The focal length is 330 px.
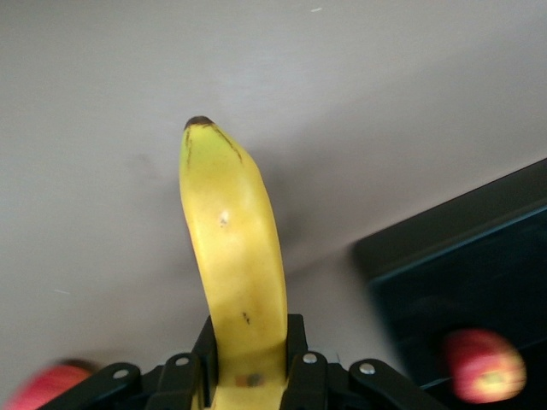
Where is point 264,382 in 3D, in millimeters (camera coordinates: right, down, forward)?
(-5, 71, 134)

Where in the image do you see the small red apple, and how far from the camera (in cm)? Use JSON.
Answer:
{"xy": [486, 377], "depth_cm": 33.7}

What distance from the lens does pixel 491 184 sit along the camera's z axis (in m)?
0.353

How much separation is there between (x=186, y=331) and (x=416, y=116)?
0.340 meters

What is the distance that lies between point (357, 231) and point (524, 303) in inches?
9.00

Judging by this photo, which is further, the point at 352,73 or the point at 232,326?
the point at 352,73

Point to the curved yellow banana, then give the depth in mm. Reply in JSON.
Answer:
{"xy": [240, 257], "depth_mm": 125}

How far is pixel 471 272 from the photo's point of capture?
1.242 ft

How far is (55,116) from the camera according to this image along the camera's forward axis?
315 mm

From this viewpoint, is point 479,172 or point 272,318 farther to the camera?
point 479,172

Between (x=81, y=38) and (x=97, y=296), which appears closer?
(x=81, y=38)

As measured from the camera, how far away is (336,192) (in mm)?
349

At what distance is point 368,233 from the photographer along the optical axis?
0.362 meters

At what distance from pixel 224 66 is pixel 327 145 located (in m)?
0.126

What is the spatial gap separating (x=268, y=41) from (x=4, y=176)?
29.1 centimetres

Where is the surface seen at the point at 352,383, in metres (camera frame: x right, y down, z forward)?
(0.025, 0.058, 0.108)

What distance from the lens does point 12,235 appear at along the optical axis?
33.9cm

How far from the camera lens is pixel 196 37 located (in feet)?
1.005

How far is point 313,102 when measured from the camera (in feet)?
1.069
